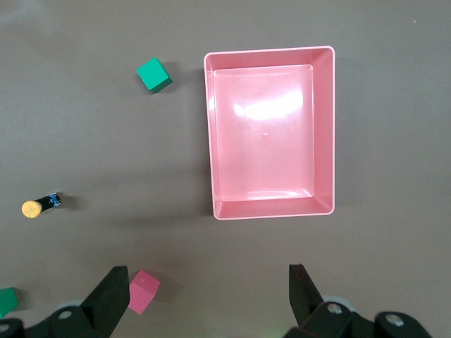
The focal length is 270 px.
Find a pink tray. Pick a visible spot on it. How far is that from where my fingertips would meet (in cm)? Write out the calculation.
Where the fingertips would meet: pixel (209, 269), depth ≈ 16.4 cm
Pink tray: pixel (323, 133), depth ≈ 56.5 cm
Ahead = object depth - fingertip depth = 56.5 - 16.4 = 40.1 cm
Right of the fingertips ≈ 21.1 cm
Down from the fingertips ≈ -13.6 cm
Distance = √(ahead² + right² + down²) = √(40.1² + 21.1² + (-13.6)²) = 47.3 cm
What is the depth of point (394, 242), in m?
0.651
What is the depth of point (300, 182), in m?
0.633
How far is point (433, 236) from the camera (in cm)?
64.6
